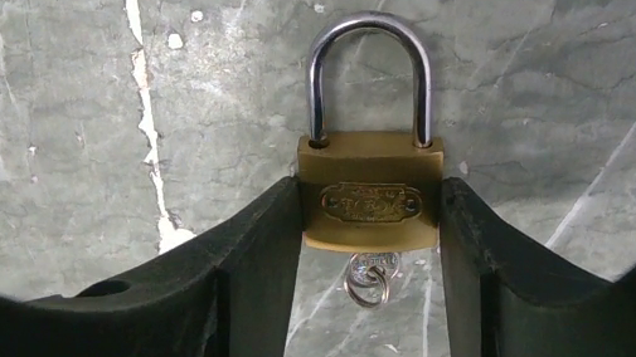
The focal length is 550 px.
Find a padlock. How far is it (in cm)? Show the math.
Position in the image: (369, 172)
Endpoints: (370, 11), (370, 252)
Span in pixels = 252 - 11 = 241 px
Actual span ≈ 6.2 cm
Depth = focal length * actual span / span in pixels = 550 * 6.2 / 241 = 14.1 cm
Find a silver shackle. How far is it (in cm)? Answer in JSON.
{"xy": [369, 20], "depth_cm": 13.0}
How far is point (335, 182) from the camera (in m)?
0.139
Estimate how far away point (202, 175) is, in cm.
15.0
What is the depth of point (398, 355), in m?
0.186
